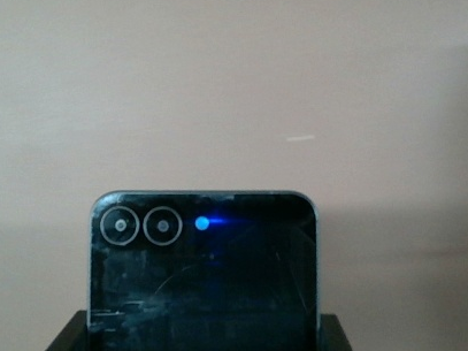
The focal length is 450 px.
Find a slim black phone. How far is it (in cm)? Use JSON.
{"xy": [205, 317], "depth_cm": 14.7}
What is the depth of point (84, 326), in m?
0.14
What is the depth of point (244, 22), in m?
0.32
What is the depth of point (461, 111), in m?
0.33
